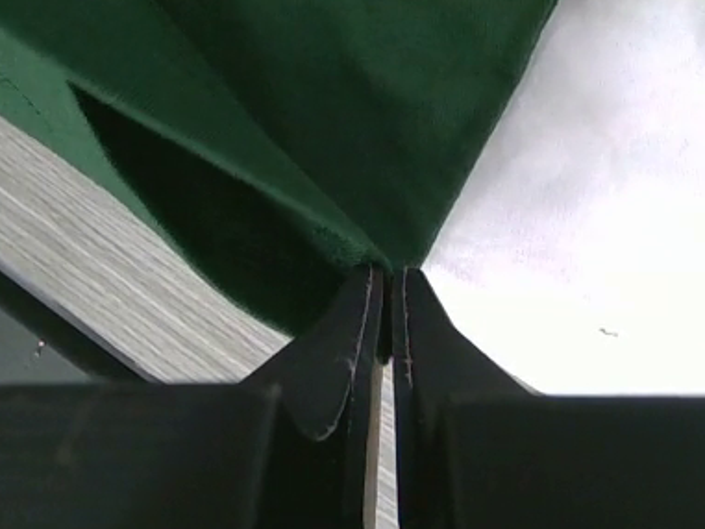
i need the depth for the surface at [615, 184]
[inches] Around 6.0 in
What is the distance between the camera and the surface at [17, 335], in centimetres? Around 27.4 cm
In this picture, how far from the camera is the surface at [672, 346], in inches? Around 6.5 in
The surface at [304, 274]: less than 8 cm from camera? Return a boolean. False
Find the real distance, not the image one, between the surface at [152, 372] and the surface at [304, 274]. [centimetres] Around 11.1 cm
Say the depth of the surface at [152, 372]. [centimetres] Around 25.7 cm
